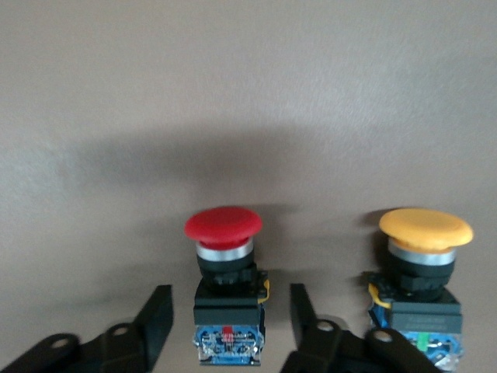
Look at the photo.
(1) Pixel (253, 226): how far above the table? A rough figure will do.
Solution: 2 cm
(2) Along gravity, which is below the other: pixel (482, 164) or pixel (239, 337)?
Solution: Pixel (482, 164)
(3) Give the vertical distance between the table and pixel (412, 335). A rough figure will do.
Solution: 3 cm
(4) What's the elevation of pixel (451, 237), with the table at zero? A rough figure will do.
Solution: 3 cm
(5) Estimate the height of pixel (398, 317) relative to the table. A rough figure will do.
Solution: 3 cm
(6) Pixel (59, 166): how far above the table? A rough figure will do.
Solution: 0 cm
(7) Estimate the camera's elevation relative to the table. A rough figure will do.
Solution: 16 cm
